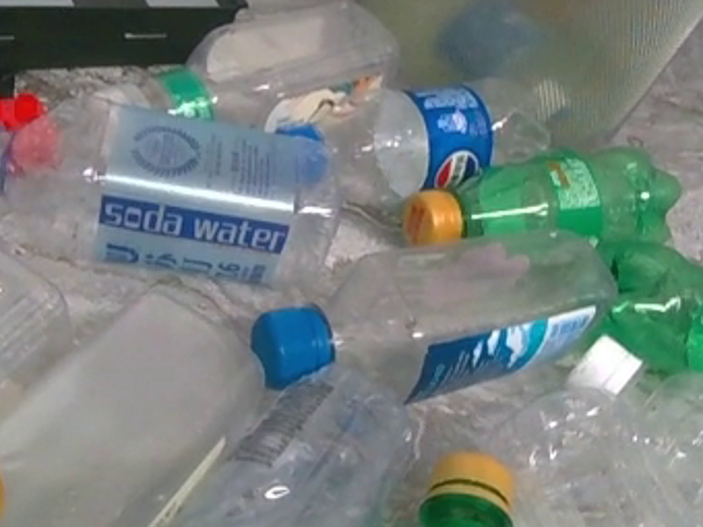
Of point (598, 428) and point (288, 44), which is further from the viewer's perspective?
point (288, 44)

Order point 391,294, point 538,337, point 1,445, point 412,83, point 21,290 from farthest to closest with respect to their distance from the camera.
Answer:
point 412,83 > point 538,337 > point 391,294 > point 21,290 > point 1,445

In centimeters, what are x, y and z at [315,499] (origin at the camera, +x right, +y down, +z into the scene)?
(-1.1, 7.1, 25.7)

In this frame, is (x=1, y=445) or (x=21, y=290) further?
(x=21, y=290)

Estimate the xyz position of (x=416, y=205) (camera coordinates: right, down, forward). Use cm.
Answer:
(3.2, -2.8, 38.9)

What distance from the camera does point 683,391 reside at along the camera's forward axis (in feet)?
1.094

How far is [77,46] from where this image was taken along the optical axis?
1.399ft

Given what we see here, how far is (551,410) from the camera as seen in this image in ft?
1.074

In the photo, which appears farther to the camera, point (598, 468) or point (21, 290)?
point (598, 468)

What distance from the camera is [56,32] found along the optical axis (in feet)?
1.357

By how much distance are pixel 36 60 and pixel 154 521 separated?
277 mm

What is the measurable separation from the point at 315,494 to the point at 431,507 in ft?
0.164

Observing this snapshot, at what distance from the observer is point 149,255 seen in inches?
13.65

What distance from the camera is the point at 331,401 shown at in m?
0.281

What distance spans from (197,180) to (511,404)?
0.562ft

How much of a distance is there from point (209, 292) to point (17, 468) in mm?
144

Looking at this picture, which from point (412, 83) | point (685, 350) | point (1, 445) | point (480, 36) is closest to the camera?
point (1, 445)

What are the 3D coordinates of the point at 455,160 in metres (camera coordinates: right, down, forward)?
(0.055, -0.054, 0.420)

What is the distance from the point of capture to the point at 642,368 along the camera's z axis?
349 millimetres

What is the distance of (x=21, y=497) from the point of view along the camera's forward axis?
22.4 centimetres

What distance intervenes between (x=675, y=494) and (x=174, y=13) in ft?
1.112

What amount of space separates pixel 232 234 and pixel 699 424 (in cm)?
20.2

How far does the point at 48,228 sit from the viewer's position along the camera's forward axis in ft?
1.100
